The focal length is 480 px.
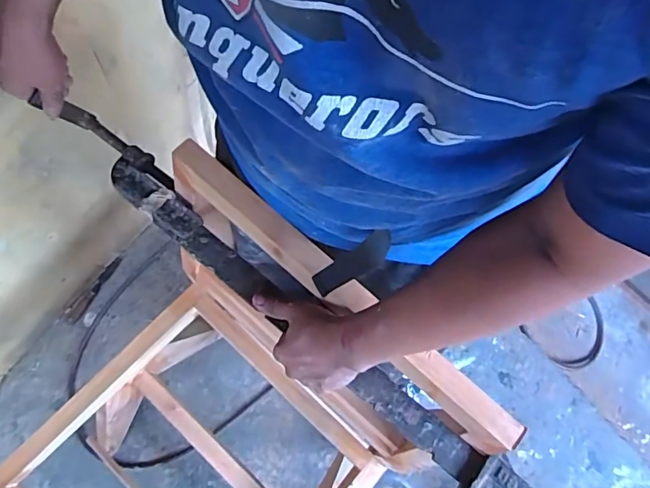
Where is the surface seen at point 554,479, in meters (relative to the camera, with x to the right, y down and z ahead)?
(0.587, 0.603, 1.228)

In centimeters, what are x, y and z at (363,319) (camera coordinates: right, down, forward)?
(3.6, 7.1, 45.2)

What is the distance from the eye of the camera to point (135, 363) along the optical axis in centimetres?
85.2

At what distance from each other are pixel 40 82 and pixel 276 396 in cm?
94.6

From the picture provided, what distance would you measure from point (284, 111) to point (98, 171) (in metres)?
0.886

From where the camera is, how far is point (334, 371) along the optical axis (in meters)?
0.492

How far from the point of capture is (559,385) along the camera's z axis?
51.10 inches

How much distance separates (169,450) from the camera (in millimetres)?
1192

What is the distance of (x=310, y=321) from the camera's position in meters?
0.503

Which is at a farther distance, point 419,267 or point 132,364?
point 132,364

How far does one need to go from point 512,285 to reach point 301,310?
0.250 meters

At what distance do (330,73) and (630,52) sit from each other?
119 mm

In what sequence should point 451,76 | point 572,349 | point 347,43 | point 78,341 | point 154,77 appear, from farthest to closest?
1. point 572,349
2. point 78,341
3. point 154,77
4. point 347,43
5. point 451,76

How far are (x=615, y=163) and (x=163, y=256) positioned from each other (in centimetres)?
125.9

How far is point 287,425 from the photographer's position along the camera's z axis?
4.033 ft

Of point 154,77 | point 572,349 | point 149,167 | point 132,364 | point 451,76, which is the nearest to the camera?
point 451,76

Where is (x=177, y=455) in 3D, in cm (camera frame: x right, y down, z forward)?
(-36.4, 52.2, 118.6)

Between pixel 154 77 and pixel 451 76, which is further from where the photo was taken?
pixel 154 77

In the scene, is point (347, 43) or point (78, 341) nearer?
point (347, 43)

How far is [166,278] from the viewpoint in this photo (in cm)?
132.0

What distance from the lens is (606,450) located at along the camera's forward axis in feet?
4.125

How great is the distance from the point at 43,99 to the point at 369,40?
0.499 m

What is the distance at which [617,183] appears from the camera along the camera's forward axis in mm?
217
